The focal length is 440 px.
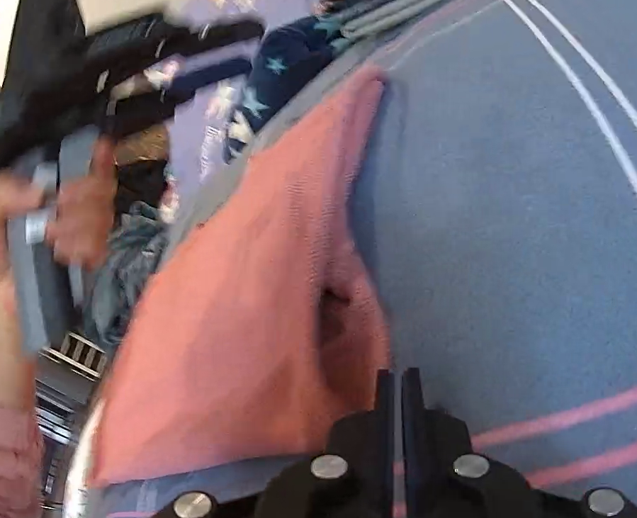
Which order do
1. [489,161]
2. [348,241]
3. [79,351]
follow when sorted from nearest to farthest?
1. [489,161]
2. [348,241]
3. [79,351]

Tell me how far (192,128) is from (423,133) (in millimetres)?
1250

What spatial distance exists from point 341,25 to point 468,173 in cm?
27.1

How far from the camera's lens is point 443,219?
0.17 metres

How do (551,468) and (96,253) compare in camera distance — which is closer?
(551,468)

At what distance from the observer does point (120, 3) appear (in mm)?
1382

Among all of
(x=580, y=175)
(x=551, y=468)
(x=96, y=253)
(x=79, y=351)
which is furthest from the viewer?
(x=79, y=351)

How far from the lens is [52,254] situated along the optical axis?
20.7cm

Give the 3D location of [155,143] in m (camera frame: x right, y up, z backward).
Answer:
(-0.627, 0.431, -1.531)

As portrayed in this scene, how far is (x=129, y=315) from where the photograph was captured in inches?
46.00

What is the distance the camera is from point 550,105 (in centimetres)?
16.0

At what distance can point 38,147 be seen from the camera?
0.20m

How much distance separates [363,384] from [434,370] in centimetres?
2.8

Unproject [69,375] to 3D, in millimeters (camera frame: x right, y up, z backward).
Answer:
(-2669, -1178, -3938)

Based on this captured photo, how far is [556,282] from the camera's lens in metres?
0.12

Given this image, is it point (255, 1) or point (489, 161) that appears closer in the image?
point (489, 161)

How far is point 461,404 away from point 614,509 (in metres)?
0.06

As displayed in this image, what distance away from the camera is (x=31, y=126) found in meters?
0.18

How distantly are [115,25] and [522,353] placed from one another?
0.742ft

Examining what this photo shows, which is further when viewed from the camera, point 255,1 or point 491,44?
point 255,1

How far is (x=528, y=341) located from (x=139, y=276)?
1.18 metres

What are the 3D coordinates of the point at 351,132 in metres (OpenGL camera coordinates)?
(0.018, 0.074, -0.248)

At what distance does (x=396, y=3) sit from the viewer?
1.117 ft
